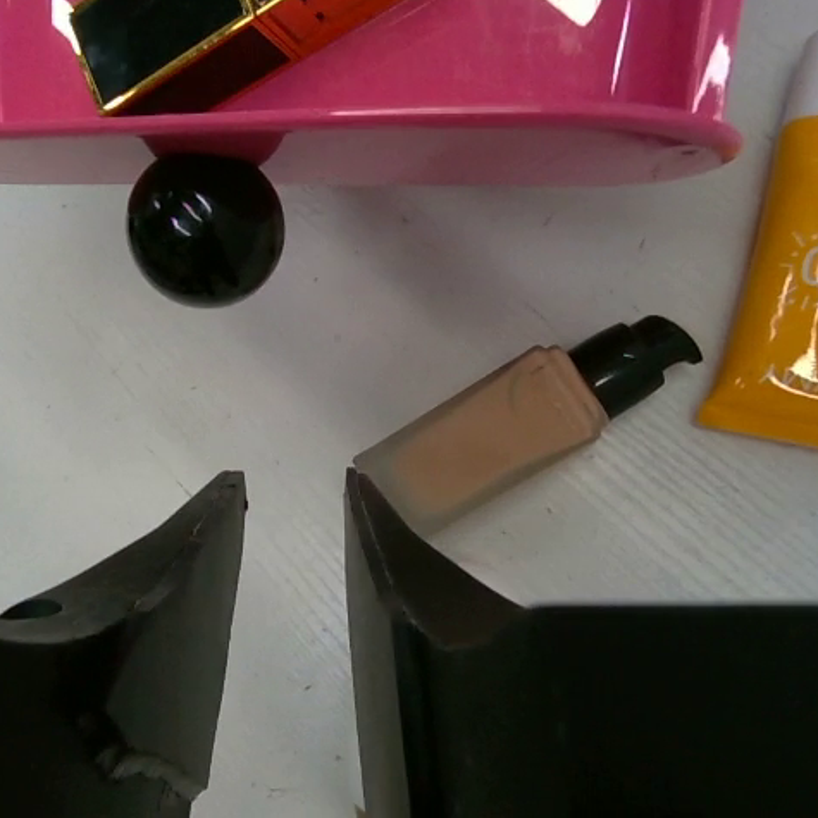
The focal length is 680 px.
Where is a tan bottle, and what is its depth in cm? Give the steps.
Location: (510, 422)
Opposite edges: (502, 367), (558, 460)
Size in the image = sqrt((558 - 502)**2 + (460 - 367)**2) = 109 px
Physical size ~ 3.1 cm
Depth = focal length * physical size / size in the image = 680 * 3.1 / 109 = 19.3 cm
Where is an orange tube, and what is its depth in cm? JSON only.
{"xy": [811, 319], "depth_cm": 18.3}
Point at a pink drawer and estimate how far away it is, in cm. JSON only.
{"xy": [286, 138], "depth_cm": 10.4}
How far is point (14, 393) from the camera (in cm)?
28.8
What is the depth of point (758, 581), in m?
0.193
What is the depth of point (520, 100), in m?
0.132
